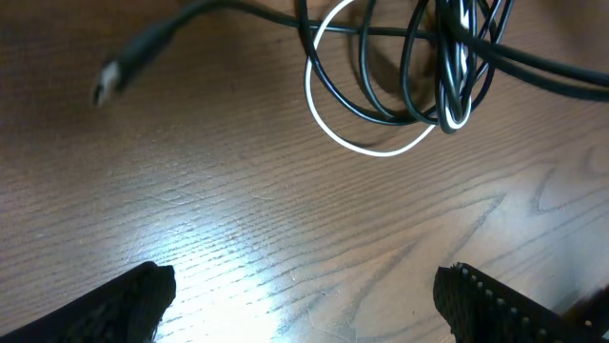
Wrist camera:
<question>From this vantage point, how far off is the spot at x=156, y=33? In centimetres, please. Round it.</question>
<answer>15cm</answer>
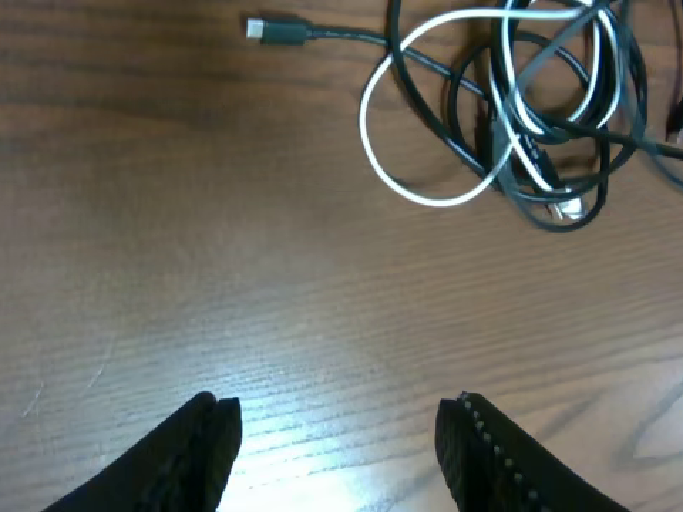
<question>From this vantage point, how far off is the spot at x=629, y=56? In centimetres, please. Round it.</question>
<answer>27cm</answer>
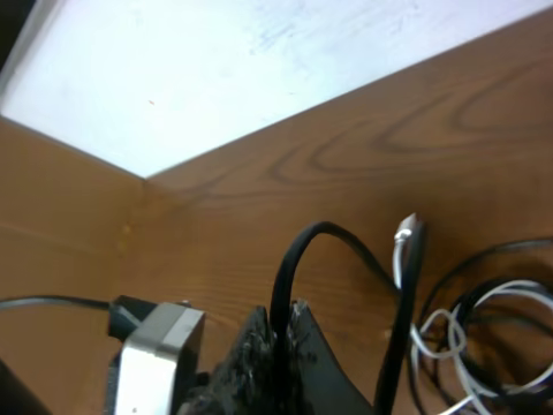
<question>From this vantage point, how far off is the spot at x=205, y=354? In centimetres, please. Round it.</question>
<answer>57cm</answer>
